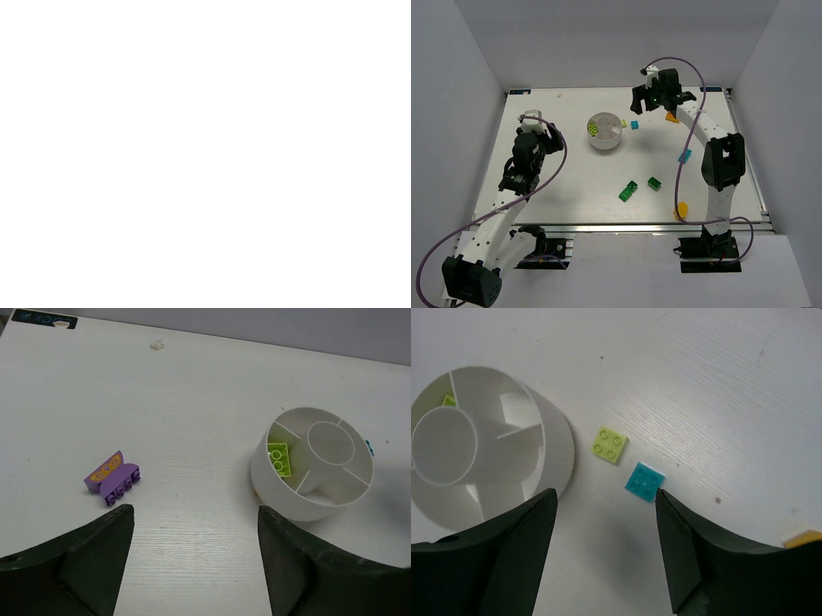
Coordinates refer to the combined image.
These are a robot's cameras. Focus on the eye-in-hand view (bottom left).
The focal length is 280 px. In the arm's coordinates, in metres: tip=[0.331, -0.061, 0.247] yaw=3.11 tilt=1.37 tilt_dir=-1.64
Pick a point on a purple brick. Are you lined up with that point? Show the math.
Purple brick: pixel (113, 479)
Going straight down, the gripper lands at: (168, 576)
Gap right in the image: about -0.082 m
Gap up in the image: about 0.115 m
Image right, in the arm's axes = (cos(yaw), sin(yaw)) = (cos(3.11), sin(3.11)) = (-1.000, 0.032)
Image up, in the arm's axes = (-sin(yaw), cos(yaw)) = (-0.032, -1.000)
Move = gap right * image right + gap up * image up = -0.082 * (-1.000, 0.032) + 0.115 * (-0.032, -1.000) = (0.078, -0.118) m
New position = tip + move = (0.331, -0.061) + (0.078, -0.118) = (0.409, -0.179) m
Length of the move = sqrt(0.078^2 + (-0.118)^2) = 0.141 m
Lined up (within 0.02 m)? 0.141 >= 0.02, so no
